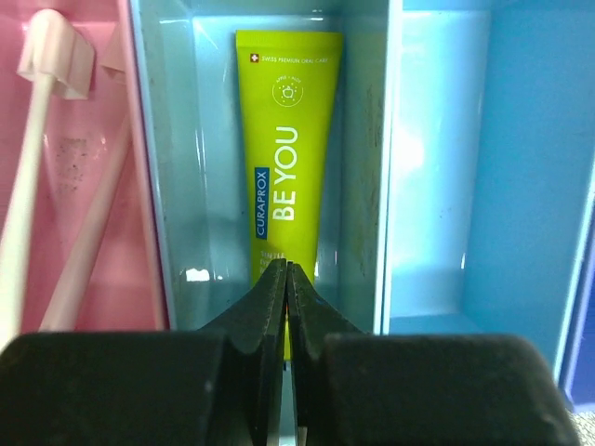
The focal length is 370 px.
[request] I want the one farther from the camera, pixel (110, 243) or pixel (350, 131).
[reply] pixel (110, 243)
[request] I want the one farther from the camera, pixel (318, 282) or pixel (285, 182).
[reply] pixel (318, 282)
[request] I want the one farther from the camera, pixel (467, 308) or pixel (558, 78).
[reply] pixel (467, 308)
[request] Give the depth of pixel (71, 131) relative to the camera. Report lengths in cm. Leave out the unit.
[reply] 16.8
